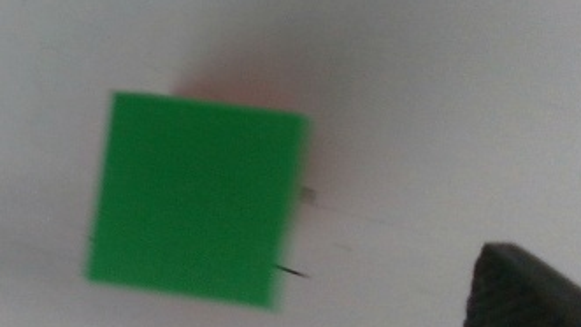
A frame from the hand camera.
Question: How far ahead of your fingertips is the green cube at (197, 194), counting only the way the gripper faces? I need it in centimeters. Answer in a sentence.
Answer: The remaining forward travel before the fingers are even with the green cube at (197, 194) is 9 cm.

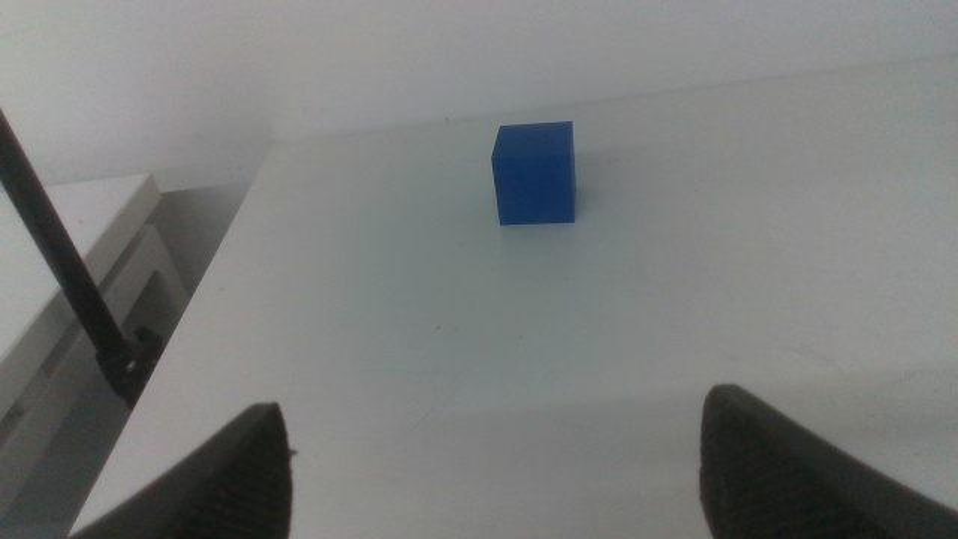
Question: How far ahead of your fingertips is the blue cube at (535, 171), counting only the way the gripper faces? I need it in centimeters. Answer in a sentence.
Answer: The remaining forward travel before the fingers are even with the blue cube at (535, 171) is 30 cm.

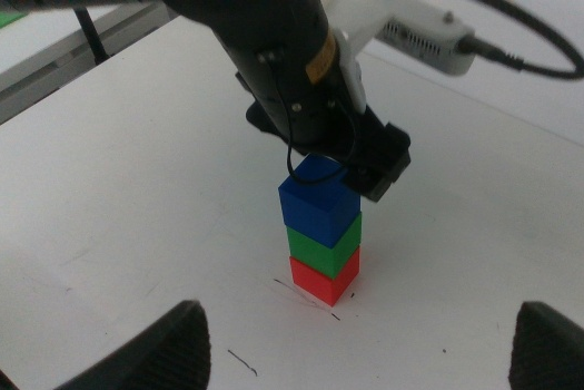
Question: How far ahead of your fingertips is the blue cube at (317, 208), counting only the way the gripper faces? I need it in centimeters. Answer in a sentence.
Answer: The remaining forward travel before the fingers are even with the blue cube at (317, 208) is 26 cm.

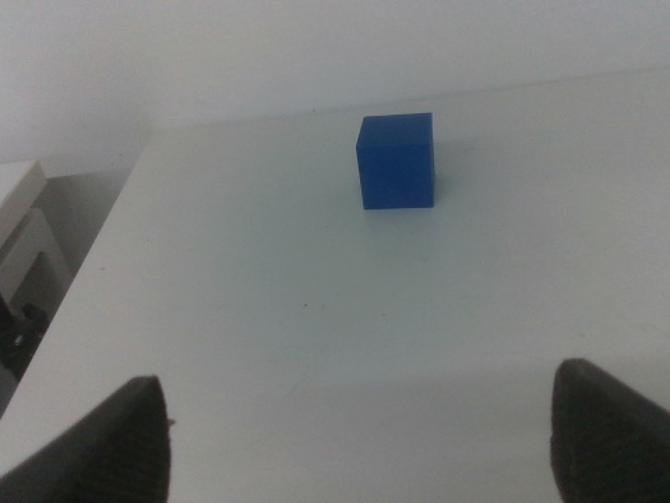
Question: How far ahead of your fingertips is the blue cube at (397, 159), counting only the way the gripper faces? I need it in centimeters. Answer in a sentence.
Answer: The remaining forward travel before the fingers are even with the blue cube at (397, 159) is 30 cm.

